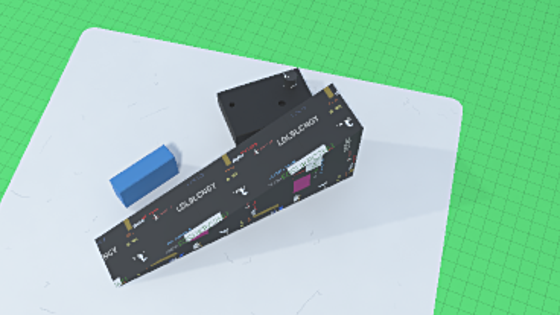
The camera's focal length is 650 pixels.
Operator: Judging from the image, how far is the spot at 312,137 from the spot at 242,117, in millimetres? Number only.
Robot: 82
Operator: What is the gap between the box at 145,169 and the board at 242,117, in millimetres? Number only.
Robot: 51
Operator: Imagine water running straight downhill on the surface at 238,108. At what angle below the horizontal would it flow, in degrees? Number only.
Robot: 2
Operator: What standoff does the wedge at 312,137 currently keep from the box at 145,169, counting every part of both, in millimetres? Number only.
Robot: 13
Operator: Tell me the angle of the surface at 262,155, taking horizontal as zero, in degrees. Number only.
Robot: 19
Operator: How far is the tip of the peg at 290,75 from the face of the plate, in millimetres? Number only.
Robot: 12
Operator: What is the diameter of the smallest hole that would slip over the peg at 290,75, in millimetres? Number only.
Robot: 11
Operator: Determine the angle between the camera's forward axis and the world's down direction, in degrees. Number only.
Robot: 31
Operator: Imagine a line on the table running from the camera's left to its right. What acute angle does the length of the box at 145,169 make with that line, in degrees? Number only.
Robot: 39
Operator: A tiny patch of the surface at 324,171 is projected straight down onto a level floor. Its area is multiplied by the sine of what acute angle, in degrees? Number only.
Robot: 0
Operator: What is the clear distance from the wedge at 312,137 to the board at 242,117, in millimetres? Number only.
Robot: 14
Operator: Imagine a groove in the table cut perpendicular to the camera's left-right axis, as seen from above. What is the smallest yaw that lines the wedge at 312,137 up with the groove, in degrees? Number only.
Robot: 61
